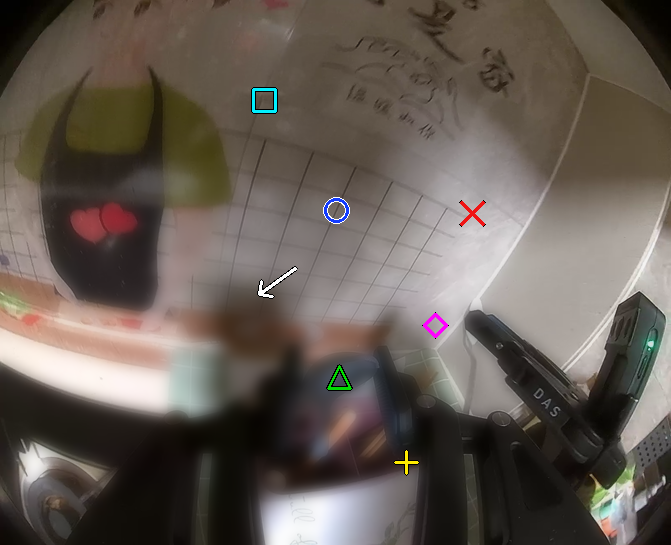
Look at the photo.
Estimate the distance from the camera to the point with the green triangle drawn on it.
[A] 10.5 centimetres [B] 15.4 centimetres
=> A
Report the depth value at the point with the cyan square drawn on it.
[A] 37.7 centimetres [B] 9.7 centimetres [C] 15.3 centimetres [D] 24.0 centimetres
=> C
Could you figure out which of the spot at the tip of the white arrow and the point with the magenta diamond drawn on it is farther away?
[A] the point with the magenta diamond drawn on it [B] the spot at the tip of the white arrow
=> A
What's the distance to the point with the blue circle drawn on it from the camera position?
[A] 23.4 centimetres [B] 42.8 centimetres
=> A
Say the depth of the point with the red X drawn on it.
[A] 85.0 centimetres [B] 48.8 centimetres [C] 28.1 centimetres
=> C
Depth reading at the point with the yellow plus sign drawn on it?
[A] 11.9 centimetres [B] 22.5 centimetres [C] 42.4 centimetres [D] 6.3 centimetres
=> B
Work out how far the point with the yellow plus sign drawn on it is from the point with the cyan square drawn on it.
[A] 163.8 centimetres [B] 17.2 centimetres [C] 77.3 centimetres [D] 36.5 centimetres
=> D
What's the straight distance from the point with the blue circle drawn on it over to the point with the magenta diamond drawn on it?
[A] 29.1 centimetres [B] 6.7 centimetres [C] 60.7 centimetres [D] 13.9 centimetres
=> A
